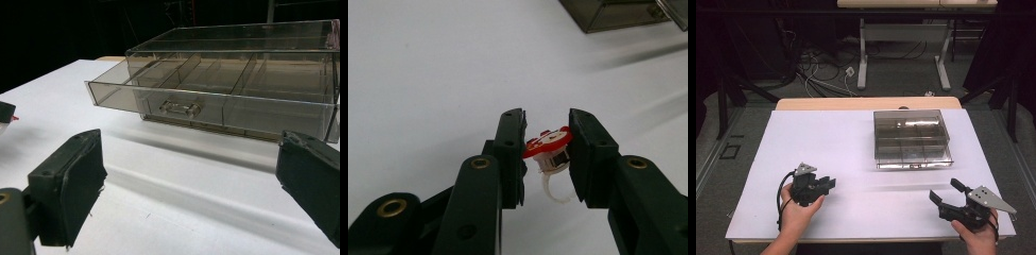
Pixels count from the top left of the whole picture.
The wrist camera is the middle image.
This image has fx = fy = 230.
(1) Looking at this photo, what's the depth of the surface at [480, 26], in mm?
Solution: About 209 mm.
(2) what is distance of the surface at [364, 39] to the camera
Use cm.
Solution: 17 cm or so.
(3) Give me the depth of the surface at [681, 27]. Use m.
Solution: Roughly 0.16 m.
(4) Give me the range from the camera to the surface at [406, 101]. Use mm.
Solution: About 156 mm from the camera.
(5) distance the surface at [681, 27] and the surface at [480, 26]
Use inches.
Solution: roughly 6 in
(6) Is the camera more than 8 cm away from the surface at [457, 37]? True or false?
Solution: True.
